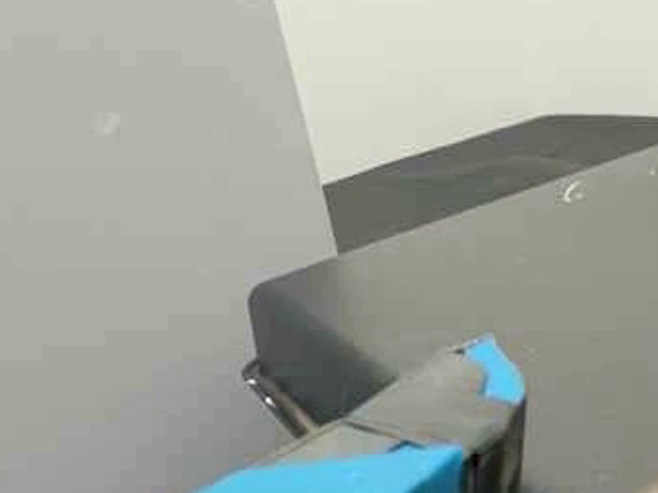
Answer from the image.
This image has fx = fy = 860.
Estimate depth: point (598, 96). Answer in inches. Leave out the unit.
55.2

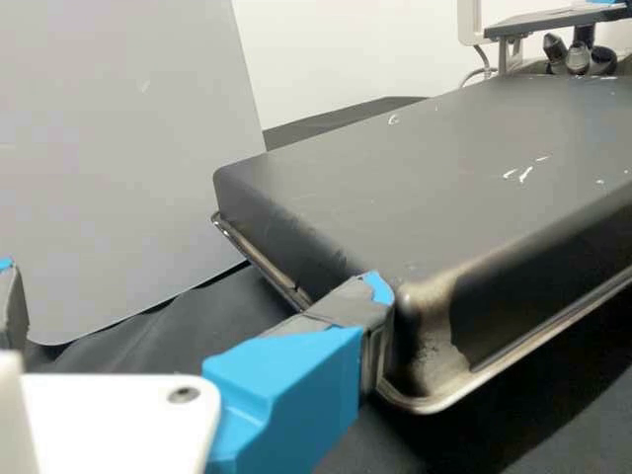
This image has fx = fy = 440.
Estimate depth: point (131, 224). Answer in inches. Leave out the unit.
14.6

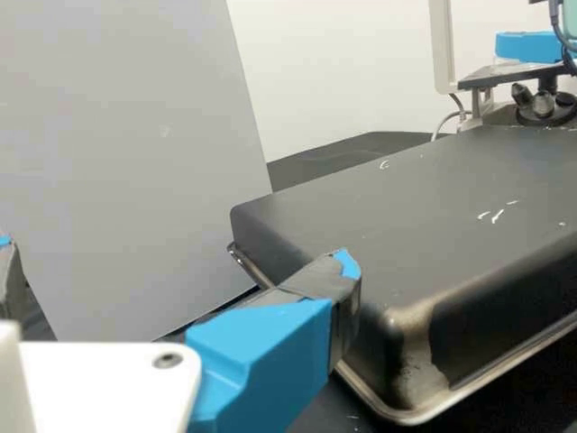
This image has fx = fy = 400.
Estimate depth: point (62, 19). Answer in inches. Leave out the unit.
13.1

